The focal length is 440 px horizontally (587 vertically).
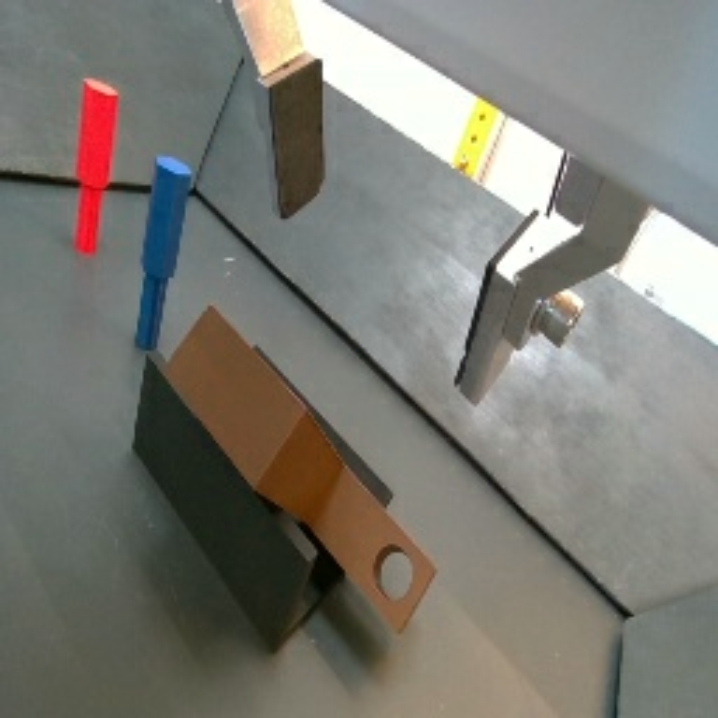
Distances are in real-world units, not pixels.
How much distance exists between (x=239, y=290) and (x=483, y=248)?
246 mm

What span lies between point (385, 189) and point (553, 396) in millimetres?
243

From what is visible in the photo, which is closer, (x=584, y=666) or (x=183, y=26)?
(x=584, y=666)

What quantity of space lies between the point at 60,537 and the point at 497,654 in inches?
9.28

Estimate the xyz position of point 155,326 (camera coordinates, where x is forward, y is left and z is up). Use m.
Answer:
(0.306, 0.136, 0.019)

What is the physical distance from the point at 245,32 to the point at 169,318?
0.252 metres

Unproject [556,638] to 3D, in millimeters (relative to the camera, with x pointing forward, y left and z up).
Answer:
(284, -134, -135)

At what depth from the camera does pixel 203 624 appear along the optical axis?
198mm

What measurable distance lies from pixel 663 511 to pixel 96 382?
0.418 meters

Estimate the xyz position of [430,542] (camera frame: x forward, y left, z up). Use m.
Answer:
(0.297, -0.054, -0.092)

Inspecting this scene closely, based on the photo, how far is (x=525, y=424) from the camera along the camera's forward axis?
0.382m

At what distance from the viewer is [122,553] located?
0.204m

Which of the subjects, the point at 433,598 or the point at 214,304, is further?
the point at 214,304

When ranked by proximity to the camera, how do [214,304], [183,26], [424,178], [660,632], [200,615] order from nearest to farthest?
[200,615] → [660,632] → [214,304] → [424,178] → [183,26]

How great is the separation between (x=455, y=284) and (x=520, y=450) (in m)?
0.136

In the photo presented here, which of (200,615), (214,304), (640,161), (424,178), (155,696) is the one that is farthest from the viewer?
(424,178)

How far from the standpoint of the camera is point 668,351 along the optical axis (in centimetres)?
38.2

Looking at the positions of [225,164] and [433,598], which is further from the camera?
[225,164]

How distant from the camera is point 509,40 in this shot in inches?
2.55

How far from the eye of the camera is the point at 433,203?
1.552ft

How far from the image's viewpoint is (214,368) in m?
0.180

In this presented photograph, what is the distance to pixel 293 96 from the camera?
0.137m

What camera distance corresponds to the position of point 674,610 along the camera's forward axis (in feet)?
0.994
